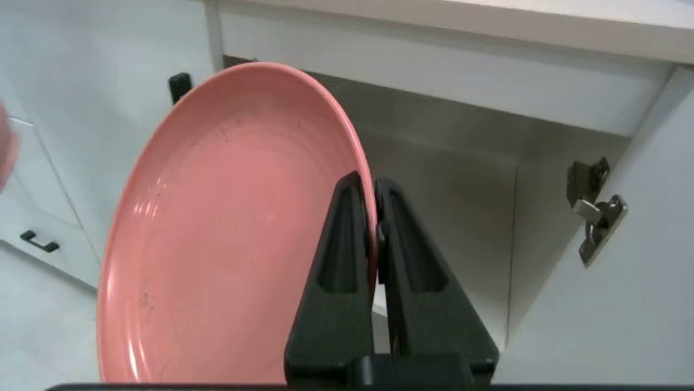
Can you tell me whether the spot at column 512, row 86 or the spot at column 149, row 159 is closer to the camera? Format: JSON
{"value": "spot at column 149, row 159"}

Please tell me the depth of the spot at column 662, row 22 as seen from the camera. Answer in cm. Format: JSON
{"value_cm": 17.5}

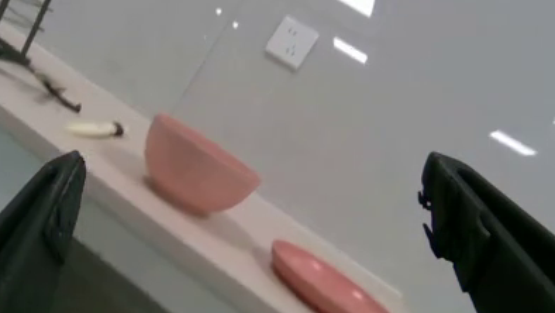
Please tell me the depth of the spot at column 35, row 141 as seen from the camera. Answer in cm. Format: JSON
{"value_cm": 41.0}

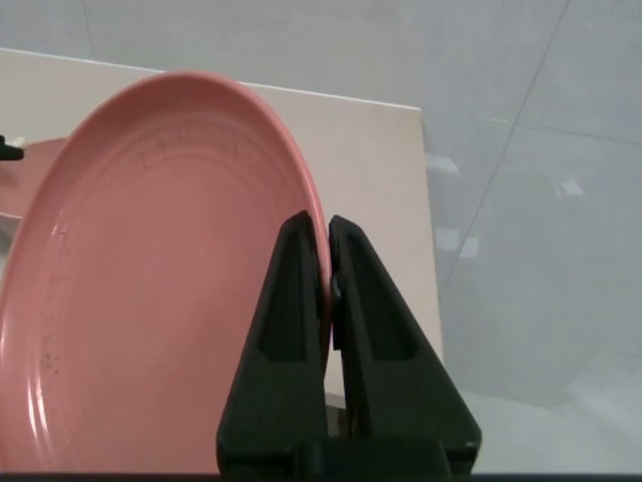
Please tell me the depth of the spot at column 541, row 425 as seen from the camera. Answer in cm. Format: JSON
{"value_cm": 118.9}

